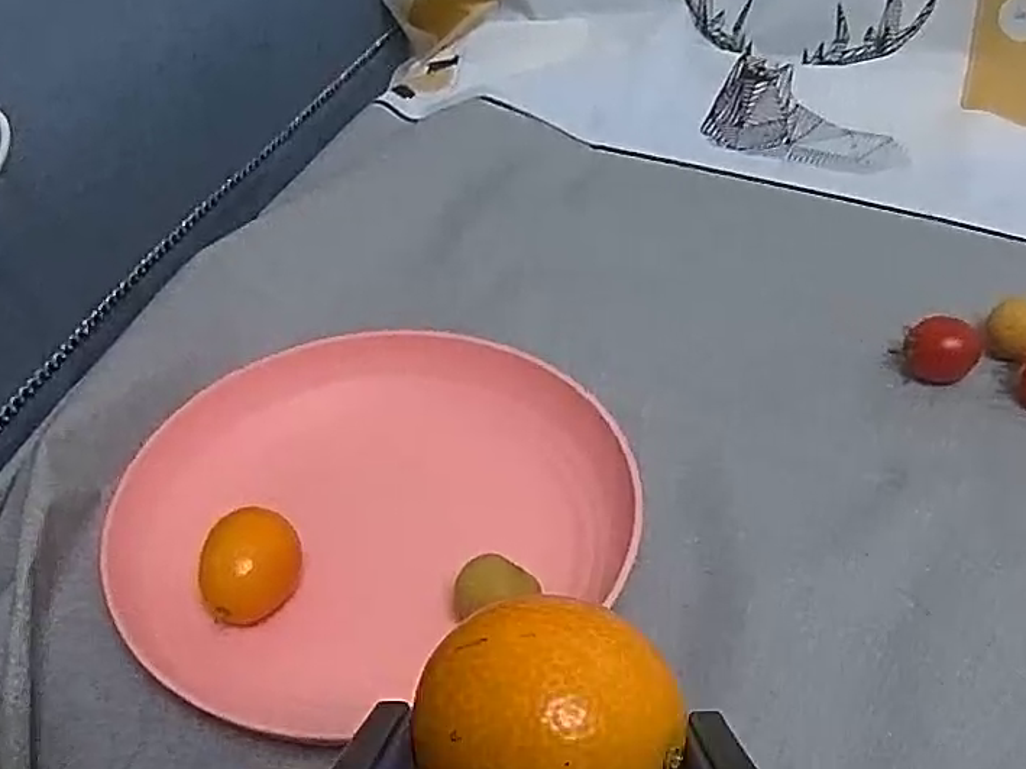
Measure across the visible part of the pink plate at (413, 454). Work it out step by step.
Physical size ≈ 19.9 cm
Opposite edges: (125, 640), (593, 397)
Size in the image = √((593 - 125)² + (640 - 397)²) = 527 px
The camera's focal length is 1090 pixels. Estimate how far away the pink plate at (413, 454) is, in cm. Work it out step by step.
Distance from the camera = focal length × physical size / size in the image = 1090 × 19.9 / 527 = 41.2 cm
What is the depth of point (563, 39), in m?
0.702
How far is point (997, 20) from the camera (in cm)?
61.7
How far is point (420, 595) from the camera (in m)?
0.383
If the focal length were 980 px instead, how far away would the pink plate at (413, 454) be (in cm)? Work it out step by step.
Distance from the camera = focal length × physical size / size in the image = 980 × 19.9 / 527 = 37.0 cm
